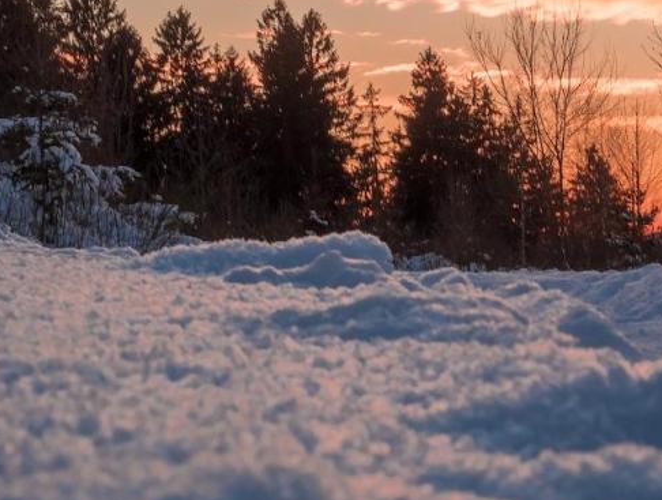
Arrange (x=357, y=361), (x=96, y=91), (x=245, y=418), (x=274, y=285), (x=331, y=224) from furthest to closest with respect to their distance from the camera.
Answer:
(x=331, y=224) > (x=96, y=91) > (x=274, y=285) > (x=357, y=361) > (x=245, y=418)

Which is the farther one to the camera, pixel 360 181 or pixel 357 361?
pixel 360 181

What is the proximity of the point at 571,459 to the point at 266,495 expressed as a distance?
1.66 feet

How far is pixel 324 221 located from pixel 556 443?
2641cm

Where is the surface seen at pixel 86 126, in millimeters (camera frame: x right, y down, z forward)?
(-2970, -1516, 13057)

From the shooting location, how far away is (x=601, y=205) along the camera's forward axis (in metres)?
19.2

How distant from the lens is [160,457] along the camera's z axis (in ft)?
4.62

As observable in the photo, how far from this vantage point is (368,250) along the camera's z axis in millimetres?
4159

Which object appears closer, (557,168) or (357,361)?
(357,361)

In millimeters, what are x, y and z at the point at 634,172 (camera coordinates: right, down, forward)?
(6345, -1624, 21694)

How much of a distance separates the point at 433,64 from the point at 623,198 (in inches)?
461

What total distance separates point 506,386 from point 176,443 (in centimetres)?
67

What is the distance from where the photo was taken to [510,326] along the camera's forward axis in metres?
2.51

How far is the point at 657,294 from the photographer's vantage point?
5.97m

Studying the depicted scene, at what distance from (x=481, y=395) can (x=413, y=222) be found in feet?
96.3

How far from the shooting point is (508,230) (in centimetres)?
2677

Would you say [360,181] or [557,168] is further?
[360,181]

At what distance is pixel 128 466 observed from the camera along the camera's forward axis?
1.36 metres

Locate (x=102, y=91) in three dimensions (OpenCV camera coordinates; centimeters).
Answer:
(-288, -201, 1357)

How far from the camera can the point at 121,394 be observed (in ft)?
5.64

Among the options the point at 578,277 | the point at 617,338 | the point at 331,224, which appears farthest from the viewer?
the point at 331,224

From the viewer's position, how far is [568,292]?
7.12 meters

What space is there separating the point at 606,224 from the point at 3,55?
10.9 metres
